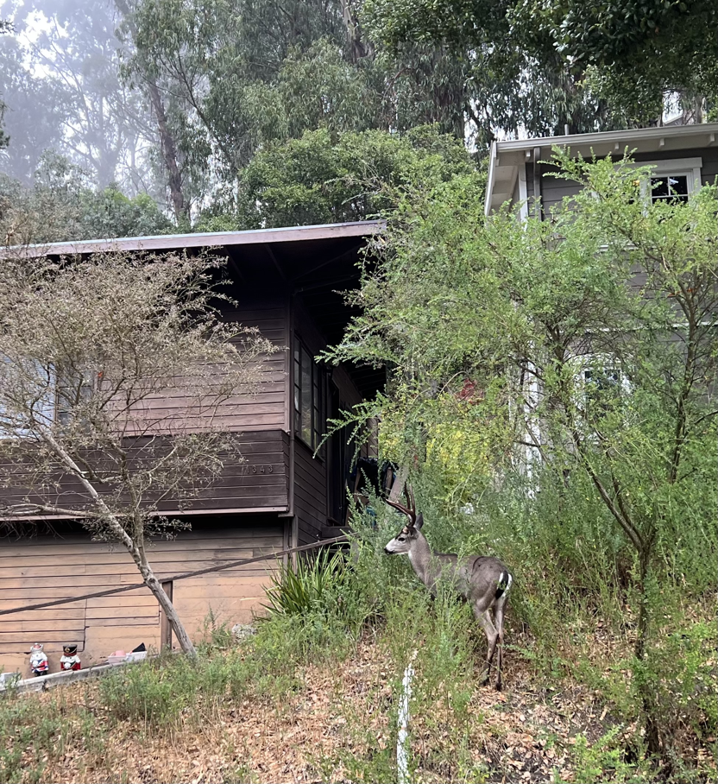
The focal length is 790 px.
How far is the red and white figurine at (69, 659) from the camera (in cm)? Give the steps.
Opposite edges: (70, 644), (70, 670)
True size: about 37.0 cm
Apparent size = 670 - 644 = 26 px
Depth = focal length * true size / apparent size = 790 * 37.0 / 26 = 1124.2 cm
